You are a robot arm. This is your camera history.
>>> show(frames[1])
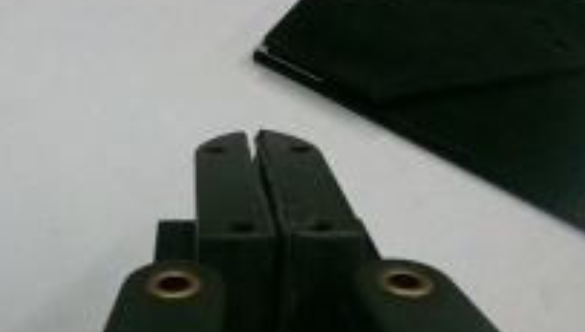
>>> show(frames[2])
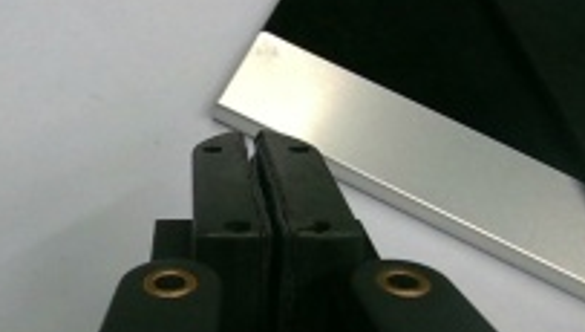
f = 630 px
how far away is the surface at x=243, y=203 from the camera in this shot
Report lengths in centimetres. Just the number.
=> 9.1
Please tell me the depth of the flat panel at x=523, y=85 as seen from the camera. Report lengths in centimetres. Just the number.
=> 19.8
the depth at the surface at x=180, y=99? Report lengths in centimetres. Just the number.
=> 16.0
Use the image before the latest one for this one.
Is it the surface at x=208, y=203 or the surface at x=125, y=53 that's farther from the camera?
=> surface at x=125, y=53
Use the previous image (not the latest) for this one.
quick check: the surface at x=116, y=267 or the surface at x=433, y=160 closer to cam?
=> surface at x=116, y=267
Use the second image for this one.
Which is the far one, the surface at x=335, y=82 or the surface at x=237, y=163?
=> surface at x=335, y=82
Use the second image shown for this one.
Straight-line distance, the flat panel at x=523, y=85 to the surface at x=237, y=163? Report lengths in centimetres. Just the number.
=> 12.3
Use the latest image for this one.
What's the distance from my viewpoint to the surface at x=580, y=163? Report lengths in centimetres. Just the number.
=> 18.6
